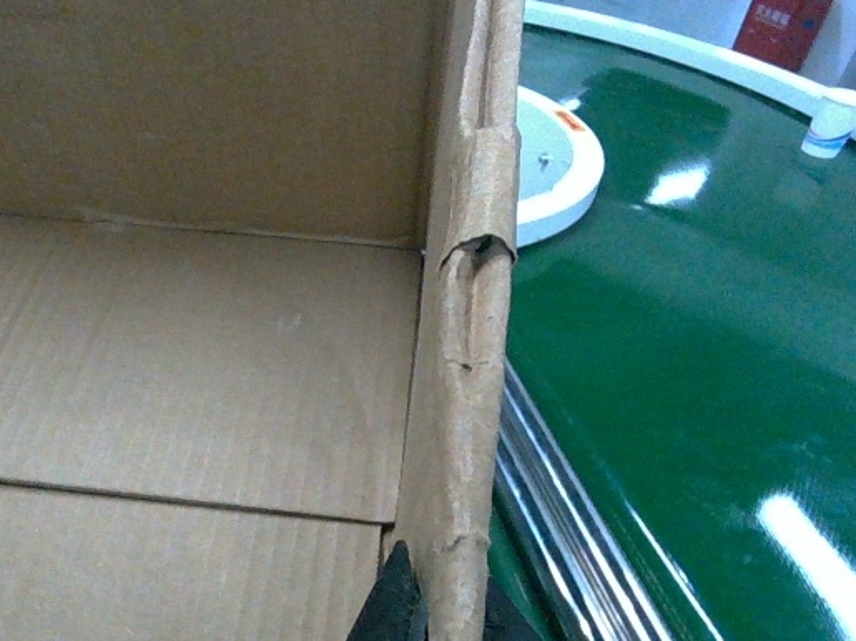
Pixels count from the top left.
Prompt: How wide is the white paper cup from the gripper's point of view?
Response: 6.0 cm

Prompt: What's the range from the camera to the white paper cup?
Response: 101.2 cm

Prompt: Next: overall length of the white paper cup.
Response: 11.2 cm

